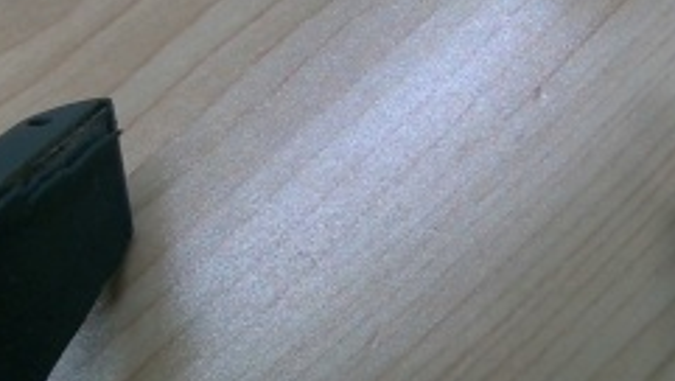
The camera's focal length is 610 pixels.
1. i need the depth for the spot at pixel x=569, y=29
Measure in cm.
Around 10.9 centimetres.
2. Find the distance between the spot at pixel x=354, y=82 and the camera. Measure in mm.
It's 108 millimetres away.
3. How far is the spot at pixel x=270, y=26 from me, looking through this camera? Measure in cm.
11.2 centimetres or so.
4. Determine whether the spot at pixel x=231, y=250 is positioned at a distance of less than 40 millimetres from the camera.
No
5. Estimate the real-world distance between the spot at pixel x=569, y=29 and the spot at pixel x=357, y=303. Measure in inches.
About 2.5 inches.
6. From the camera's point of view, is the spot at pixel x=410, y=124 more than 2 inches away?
Yes
